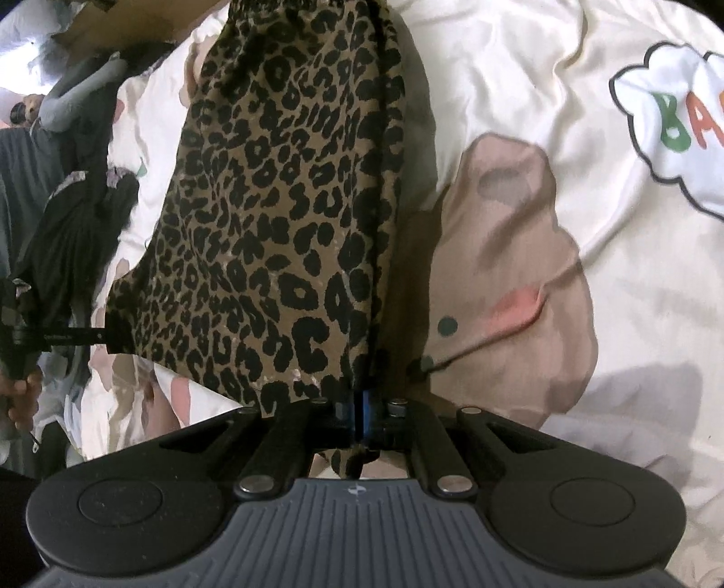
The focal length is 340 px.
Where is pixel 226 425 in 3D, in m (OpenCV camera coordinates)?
(-0.036, 0.031, 0.081)

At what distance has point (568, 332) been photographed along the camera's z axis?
14.4cm

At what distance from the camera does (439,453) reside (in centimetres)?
6.9

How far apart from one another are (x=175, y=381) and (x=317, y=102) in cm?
27.9

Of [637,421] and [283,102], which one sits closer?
[637,421]

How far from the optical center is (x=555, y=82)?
147 millimetres

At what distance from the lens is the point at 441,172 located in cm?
18.0

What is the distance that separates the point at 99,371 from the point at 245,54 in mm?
506

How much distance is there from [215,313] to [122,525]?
237 millimetres

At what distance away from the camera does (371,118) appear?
0.147m

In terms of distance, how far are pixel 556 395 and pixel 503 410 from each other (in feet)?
0.096

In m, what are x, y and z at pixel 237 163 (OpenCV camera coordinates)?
(-0.099, -0.117, 0.241)

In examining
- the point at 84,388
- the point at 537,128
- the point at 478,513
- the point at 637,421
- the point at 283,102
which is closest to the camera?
the point at 478,513

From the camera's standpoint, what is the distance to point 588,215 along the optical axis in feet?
0.475

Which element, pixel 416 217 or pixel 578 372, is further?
pixel 416 217

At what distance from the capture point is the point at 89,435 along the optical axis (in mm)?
458

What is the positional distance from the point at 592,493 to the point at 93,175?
0.809 meters

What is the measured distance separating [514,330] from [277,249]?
0.143 meters

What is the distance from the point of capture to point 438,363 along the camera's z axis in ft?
0.580

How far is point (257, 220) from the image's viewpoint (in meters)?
0.209

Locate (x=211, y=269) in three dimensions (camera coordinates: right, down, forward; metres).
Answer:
(-0.125, -0.032, 0.262)

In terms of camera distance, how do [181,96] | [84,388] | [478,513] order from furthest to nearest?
[84,388] > [181,96] > [478,513]

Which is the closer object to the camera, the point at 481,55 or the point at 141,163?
the point at 481,55
